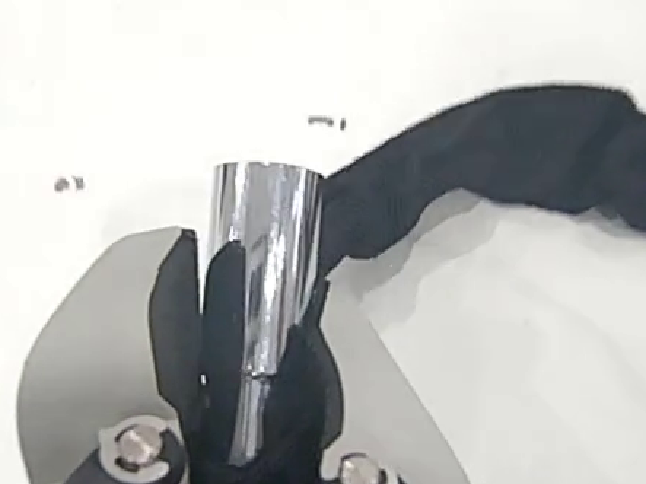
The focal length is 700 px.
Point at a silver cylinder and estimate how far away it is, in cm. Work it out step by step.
Location: (263, 228)
Endpoints: (204, 309), (300, 317)
Span in the image = sqrt((300 - 204)^2 + (317 - 309)^2) = 96 px
Actual span: about 1.6 cm
Depth = focal length * actual span / span in the image = 700 * 1.6 / 96 = 11.7 cm
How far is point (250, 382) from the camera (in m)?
0.110
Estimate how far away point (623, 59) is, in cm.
21.1
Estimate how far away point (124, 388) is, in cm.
9.4
